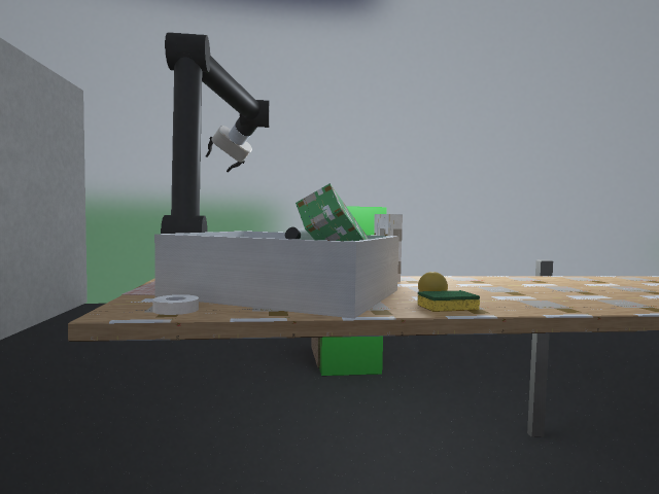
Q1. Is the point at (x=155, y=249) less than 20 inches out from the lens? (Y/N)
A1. N

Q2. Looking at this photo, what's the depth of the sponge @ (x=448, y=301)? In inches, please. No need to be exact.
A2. 29 inches

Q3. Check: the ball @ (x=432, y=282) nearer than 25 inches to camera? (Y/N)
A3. N

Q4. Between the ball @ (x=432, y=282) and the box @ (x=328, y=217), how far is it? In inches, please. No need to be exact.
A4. 9 inches

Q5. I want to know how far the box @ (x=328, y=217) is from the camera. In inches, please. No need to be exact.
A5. 30 inches

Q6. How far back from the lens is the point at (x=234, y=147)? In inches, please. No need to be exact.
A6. 55 inches

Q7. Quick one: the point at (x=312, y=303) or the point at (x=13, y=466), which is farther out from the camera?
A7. the point at (x=13, y=466)

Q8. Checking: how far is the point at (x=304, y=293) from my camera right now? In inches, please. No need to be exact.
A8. 28 inches

